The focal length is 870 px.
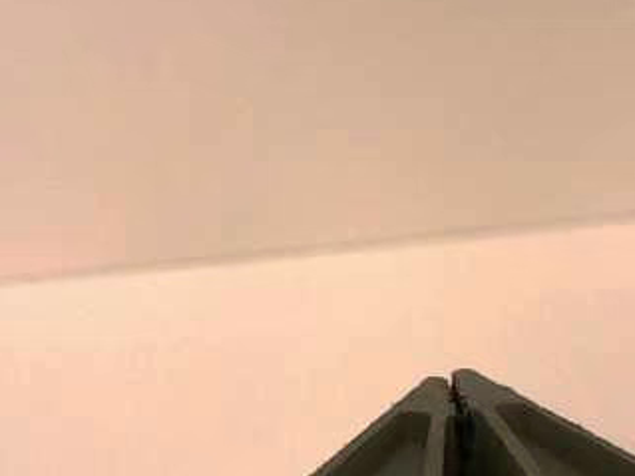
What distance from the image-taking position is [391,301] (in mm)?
625

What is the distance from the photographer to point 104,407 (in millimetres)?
568

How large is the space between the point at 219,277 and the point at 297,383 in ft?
0.390

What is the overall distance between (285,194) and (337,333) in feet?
0.367

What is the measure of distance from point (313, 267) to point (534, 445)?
552mm

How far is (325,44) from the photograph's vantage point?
0.571 m

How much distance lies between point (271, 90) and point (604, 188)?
277mm

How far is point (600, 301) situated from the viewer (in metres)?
0.610

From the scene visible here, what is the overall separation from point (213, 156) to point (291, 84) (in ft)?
0.252

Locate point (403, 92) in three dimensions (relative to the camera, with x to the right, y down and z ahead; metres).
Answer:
(0.060, -0.100, 0.597)

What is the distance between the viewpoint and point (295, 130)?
0.609 m

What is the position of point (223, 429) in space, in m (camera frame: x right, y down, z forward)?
(-0.058, 0.121, 0.551)

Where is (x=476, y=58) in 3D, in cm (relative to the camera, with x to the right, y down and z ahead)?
(10.9, -12.2, 58.6)

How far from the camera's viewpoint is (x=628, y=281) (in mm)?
624

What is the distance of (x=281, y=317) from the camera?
620 mm

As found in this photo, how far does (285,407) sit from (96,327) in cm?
15.3

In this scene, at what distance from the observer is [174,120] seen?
594 millimetres

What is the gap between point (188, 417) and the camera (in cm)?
56.0
